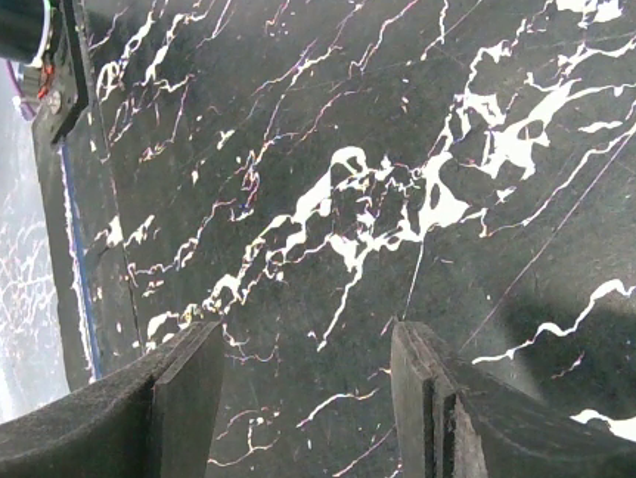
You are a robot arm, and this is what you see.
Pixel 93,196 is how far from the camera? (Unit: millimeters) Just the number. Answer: 454
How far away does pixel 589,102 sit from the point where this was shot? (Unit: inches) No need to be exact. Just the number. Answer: 7
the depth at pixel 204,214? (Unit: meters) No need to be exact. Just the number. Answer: 0.34
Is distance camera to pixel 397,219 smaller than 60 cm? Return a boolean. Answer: True
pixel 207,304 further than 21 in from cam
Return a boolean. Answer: False
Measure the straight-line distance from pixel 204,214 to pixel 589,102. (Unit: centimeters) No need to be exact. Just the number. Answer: 22
